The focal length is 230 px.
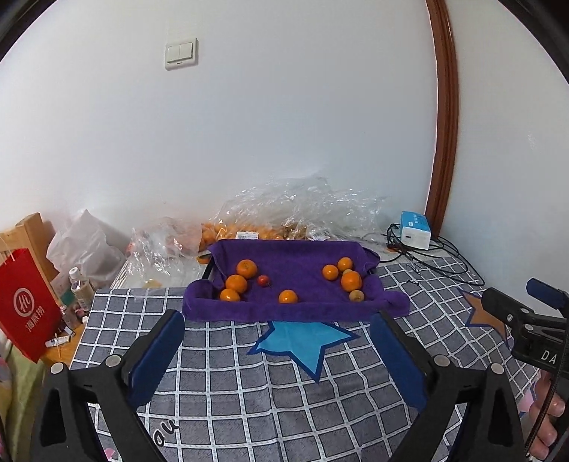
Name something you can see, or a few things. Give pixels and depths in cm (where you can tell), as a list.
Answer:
- purple towel (300, 266): 48.5 cm
- small red fruit (263, 281): 41.8 cm
- blue-white tissue pack (415, 228): 55.8 cm
- small yellowish fruit (356, 296): 37.5 cm
- red paper bag (19, 313)

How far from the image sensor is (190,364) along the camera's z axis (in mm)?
265

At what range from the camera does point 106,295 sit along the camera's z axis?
34.3cm

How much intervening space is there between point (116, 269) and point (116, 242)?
12.1 centimetres

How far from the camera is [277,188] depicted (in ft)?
1.93

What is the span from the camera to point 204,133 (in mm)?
531

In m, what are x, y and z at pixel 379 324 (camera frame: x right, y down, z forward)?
(0.046, 0.044, 0.097)

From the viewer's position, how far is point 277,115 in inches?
21.32

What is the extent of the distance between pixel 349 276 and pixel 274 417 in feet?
0.90

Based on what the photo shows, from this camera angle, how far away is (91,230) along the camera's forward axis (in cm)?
45.5

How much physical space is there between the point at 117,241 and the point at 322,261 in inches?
25.06

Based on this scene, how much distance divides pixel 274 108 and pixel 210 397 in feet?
2.01

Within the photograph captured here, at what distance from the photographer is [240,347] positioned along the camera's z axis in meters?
0.30

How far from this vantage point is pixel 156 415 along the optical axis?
181mm

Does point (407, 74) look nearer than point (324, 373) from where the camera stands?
No

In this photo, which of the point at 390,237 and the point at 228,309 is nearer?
the point at 228,309

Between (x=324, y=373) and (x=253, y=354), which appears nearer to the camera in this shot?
(x=324, y=373)

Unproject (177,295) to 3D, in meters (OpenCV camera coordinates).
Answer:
(-0.199, 0.118, 0.386)
